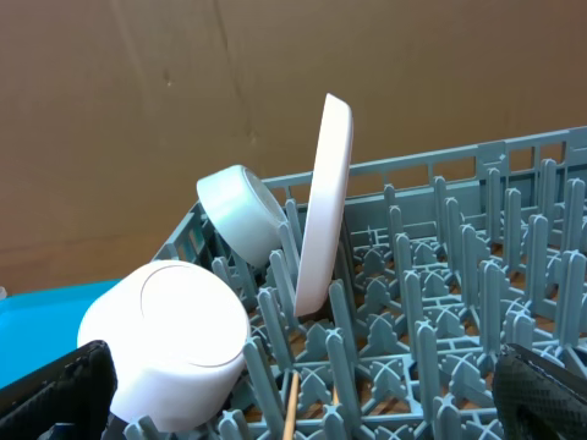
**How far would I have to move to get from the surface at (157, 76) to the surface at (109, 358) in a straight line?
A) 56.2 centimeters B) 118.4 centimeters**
A

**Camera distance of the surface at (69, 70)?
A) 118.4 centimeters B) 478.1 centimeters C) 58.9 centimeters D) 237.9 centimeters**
C

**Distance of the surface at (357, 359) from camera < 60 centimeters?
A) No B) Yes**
B

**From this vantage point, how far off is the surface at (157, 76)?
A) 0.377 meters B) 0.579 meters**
B

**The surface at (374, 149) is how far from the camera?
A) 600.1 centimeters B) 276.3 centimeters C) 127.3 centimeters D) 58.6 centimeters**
D

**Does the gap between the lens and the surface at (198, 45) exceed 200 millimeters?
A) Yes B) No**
A

